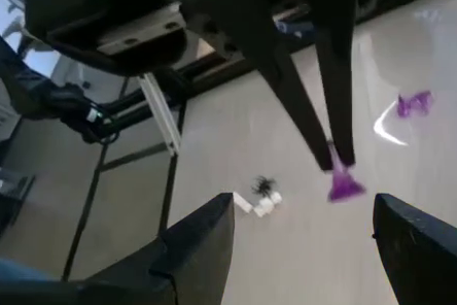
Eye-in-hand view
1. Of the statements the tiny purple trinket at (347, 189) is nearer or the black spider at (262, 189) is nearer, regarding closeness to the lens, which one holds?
the tiny purple trinket is nearer
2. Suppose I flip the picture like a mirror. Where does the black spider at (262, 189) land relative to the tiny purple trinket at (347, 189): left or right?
right
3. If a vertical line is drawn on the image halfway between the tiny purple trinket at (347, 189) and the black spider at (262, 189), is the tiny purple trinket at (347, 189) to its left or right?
right
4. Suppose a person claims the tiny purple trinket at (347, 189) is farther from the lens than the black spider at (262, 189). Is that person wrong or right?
wrong
